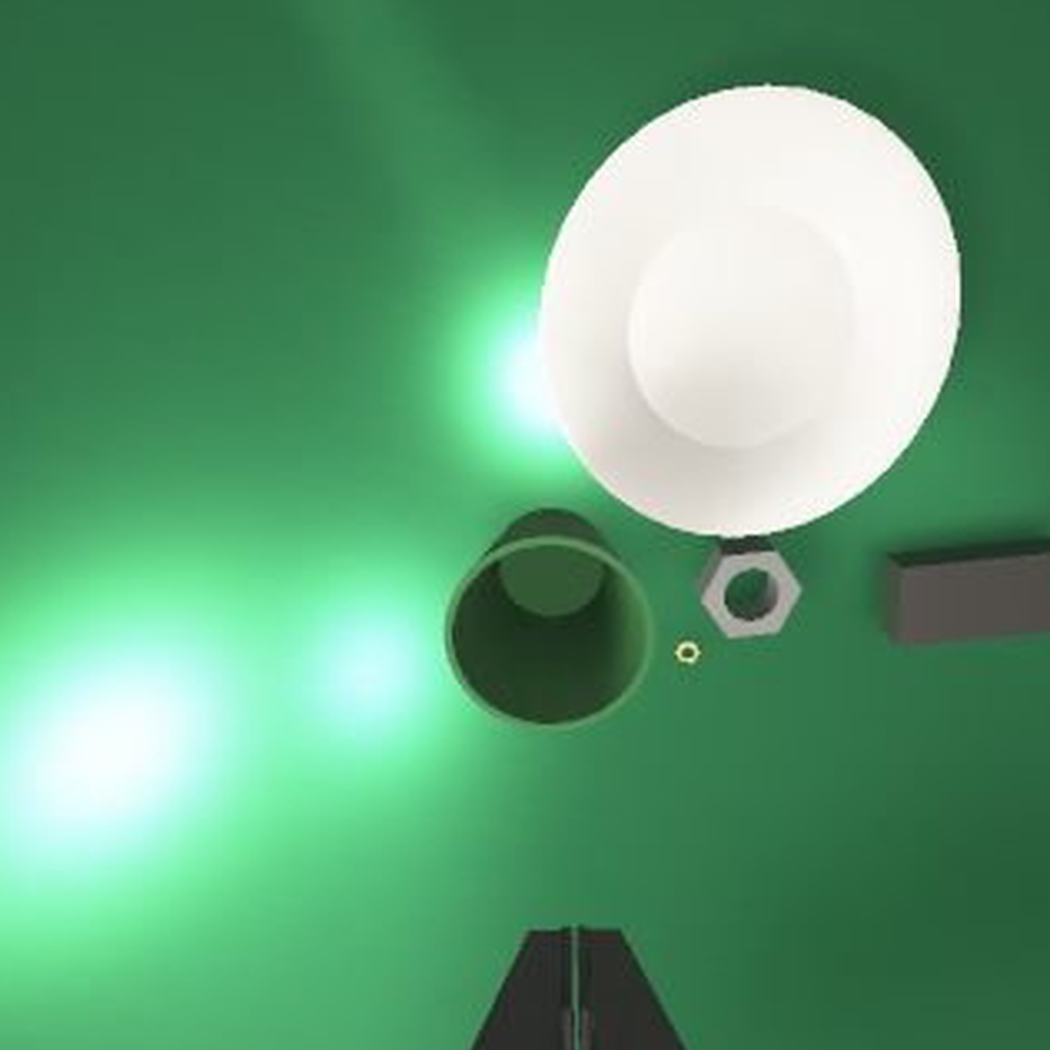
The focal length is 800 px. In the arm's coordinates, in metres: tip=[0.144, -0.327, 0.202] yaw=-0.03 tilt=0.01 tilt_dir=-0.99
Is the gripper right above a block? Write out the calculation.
Block: pixel (981, 593)
Spot straight below the gripper: (564, 550)
Offset right in the picture ~ 0.183 m
Offset up in the picture ~ -0.019 m
Picture right, in the arm's axes = (cos(yaw), sin(yaw)) = (cos(-0.03), sin(-0.03)) = (1.000, -0.030)
Picture up, in the arm's axes = (-sin(yaw), cos(yaw)) = (0.030, 1.000)
Move = offset right * picture right + offset up * picture up = 0.183 * (1.000, -0.030) + (-0.019) * (0.030, 1.000) = (0.182, -0.024) m
Goal = tip + move = (0.144, -0.327) + (0.182, -0.024) = (0.326, -0.351) m
Distance to move = sqrt(0.182**2 + (-0.024)**2) = 0.184 m
Lined up (within 0.02 m)? 0.184 >= 0.02, so no
